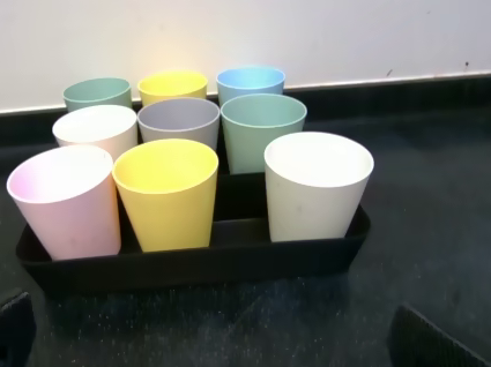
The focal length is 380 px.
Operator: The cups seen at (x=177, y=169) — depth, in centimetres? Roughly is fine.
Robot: 30
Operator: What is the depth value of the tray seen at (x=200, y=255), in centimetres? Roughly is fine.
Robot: 27
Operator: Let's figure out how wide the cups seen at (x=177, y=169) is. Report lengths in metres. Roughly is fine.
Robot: 0.06
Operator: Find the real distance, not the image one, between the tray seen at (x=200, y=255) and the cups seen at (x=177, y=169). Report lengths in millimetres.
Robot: 76
